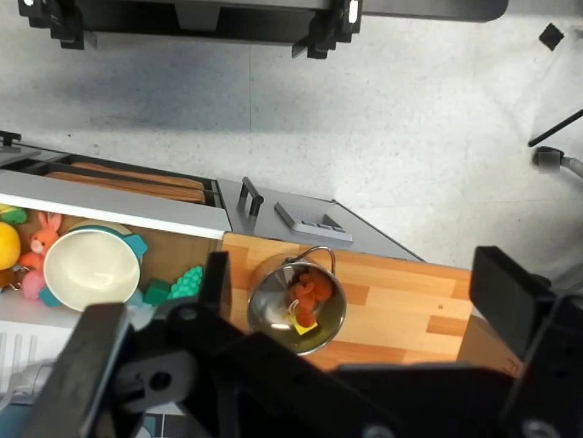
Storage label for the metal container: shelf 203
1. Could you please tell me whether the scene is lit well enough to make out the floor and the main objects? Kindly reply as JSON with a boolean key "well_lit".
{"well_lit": true}
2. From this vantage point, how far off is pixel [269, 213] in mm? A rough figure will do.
821 mm
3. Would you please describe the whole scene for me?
The camera looks down past dark gripper parts at a wood-patterned countertop with a shiny metal container on it, holding some orange and yellow items. To the left is an open drawer with a cream-coloured round container with teal handles and several colourful items. A pale, shiny floor fills much of the background.
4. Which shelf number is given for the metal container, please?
Shelf 203
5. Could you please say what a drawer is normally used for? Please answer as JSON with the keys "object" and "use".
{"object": "drawer", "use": "storing items"}
